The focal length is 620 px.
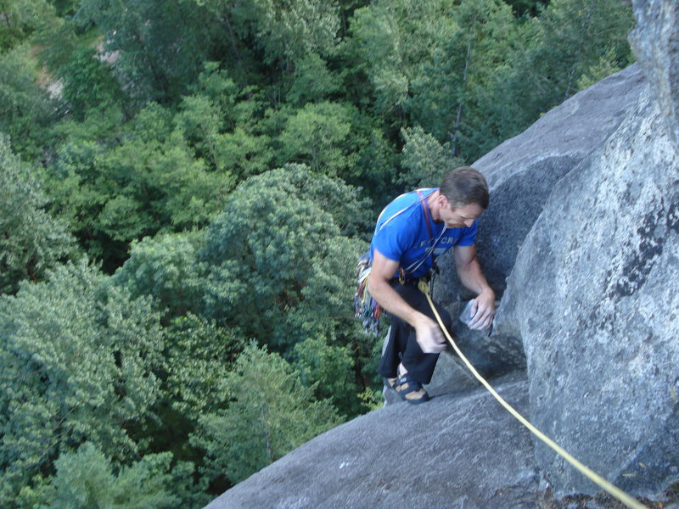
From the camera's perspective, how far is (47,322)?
15164 millimetres

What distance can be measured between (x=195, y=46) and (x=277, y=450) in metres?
20.1

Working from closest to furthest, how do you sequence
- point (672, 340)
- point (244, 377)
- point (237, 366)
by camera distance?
point (672, 340) → point (244, 377) → point (237, 366)

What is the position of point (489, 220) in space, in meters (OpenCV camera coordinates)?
(1.34, -0.31, 5.57)

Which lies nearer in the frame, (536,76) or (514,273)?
(514,273)

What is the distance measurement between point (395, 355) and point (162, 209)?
2092 cm

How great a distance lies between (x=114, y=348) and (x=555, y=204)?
47.7ft

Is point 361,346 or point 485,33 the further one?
point 485,33

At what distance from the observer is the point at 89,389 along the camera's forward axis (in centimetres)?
1512

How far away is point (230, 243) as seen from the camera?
17.9 m

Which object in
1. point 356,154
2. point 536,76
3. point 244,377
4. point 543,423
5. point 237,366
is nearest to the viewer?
point 543,423

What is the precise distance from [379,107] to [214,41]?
331 inches

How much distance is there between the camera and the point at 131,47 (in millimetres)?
28344

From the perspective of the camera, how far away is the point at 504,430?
4375 mm

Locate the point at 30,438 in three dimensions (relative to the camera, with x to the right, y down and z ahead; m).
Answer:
(-7.15, 4.26, 14.47)

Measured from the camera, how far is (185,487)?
15344 mm

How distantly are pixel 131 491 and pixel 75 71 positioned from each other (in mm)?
22837

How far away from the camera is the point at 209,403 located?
1664cm

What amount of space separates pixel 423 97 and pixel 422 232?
21304 mm

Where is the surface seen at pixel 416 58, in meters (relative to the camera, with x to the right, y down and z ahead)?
(3.30, -8.41, 26.84)

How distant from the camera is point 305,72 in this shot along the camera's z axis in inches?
1038

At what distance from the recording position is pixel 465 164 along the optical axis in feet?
76.8

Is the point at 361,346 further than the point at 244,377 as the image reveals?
Yes
